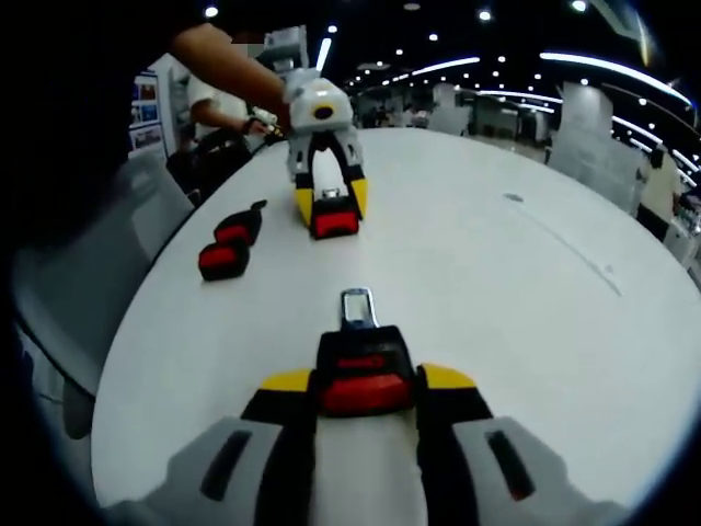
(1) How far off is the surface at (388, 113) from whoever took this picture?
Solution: 518.2 centimeters, roughly.
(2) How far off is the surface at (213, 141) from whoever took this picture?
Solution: 93.6 centimeters, roughly.
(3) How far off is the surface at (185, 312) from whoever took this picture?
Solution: 17.1 centimeters, roughly.
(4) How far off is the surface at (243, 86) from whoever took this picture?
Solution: 21.3 centimeters, roughly.
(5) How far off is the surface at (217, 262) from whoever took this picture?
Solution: 19.3 centimeters, roughly.
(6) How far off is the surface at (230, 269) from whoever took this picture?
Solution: 19.8 centimeters, roughly.
